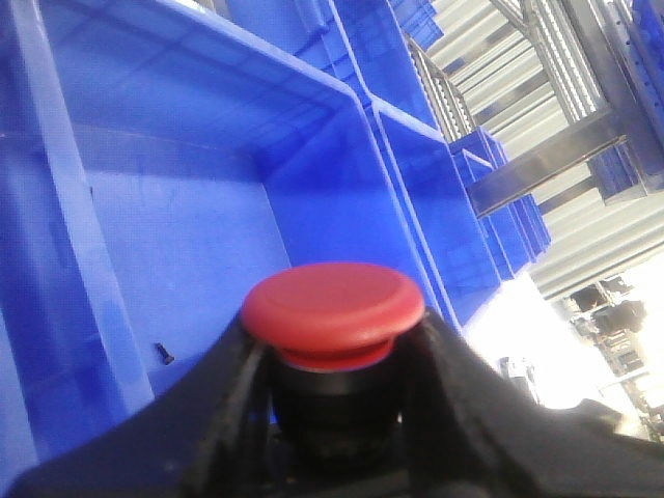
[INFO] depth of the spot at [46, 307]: 210 millimeters.
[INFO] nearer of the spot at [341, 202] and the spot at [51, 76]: The spot at [51, 76].
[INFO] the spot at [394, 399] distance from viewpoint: 106 millimeters.
